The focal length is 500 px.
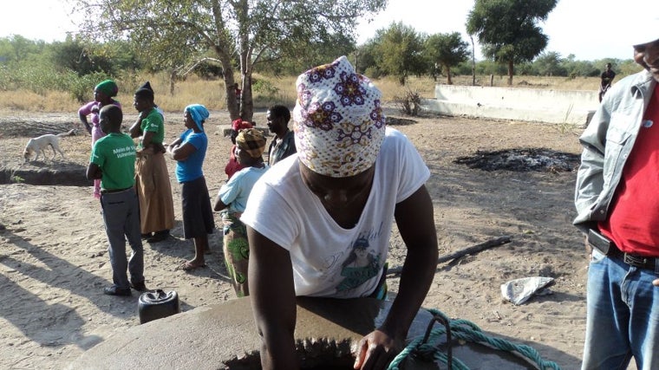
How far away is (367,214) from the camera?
152 centimetres

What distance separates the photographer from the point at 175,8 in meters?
7.57

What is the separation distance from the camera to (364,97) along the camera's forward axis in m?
1.21

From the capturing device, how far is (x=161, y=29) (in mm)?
8031

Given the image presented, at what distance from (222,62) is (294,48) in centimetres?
148

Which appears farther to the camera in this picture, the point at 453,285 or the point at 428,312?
the point at 453,285

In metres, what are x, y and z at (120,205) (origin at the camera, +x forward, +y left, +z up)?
(4.03, 1.69, -0.17)

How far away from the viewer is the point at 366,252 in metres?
1.64

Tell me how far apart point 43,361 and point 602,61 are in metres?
70.3

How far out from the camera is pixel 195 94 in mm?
24281

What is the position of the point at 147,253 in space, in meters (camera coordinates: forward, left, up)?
(5.17, 1.88, -0.71)

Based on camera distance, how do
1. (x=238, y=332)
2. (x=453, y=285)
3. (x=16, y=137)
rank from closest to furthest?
(x=238, y=332)
(x=453, y=285)
(x=16, y=137)

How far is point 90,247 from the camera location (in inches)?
207

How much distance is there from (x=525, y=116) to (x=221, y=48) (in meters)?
11.8

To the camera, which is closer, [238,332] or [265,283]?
[265,283]

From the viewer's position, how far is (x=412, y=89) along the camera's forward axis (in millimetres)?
30016

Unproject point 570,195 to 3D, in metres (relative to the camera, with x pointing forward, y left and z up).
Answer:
(7.12, -3.43, -0.15)

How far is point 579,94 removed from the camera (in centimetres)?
1634

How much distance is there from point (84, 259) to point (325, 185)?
448 centimetres

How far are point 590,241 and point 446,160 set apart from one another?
315 inches

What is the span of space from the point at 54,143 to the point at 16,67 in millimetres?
27402

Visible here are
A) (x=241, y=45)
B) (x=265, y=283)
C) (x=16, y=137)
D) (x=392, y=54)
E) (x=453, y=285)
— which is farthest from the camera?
(x=392, y=54)

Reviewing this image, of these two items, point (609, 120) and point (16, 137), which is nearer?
point (609, 120)
